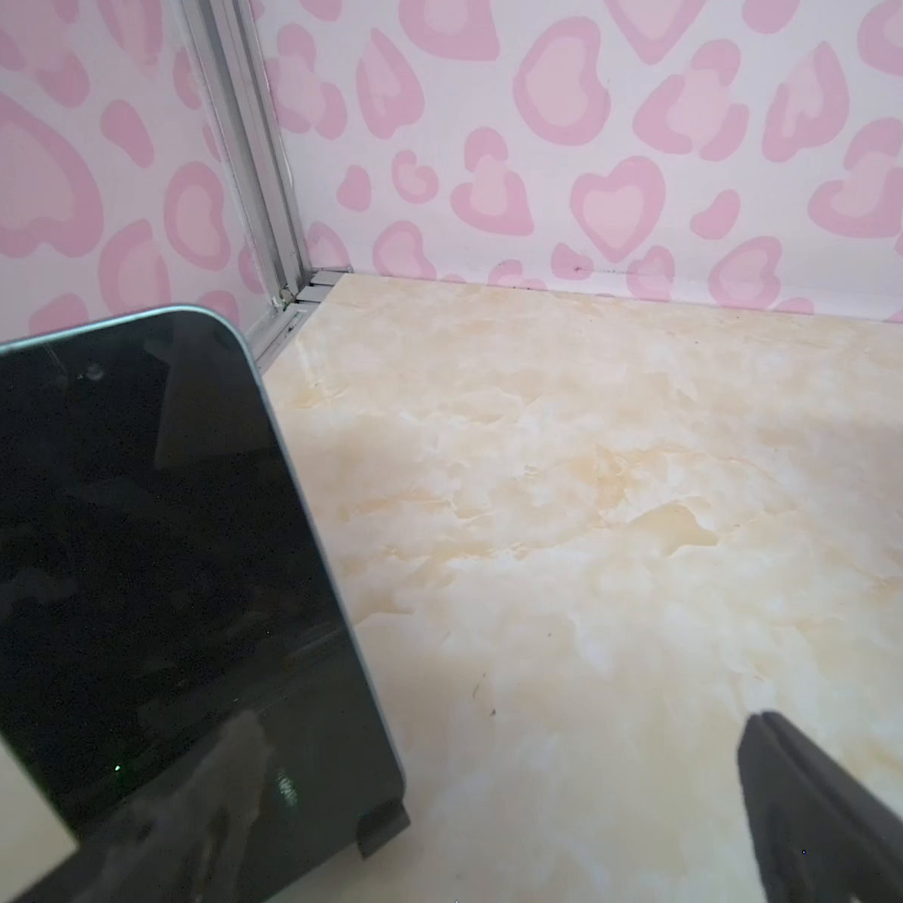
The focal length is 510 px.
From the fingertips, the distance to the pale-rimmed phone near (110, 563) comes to 9 centimeters.
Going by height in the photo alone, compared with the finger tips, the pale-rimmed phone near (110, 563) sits higher.
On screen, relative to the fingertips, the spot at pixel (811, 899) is lower.
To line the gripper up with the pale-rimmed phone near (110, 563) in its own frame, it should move 8 centimeters to the left and 2 centimeters up.
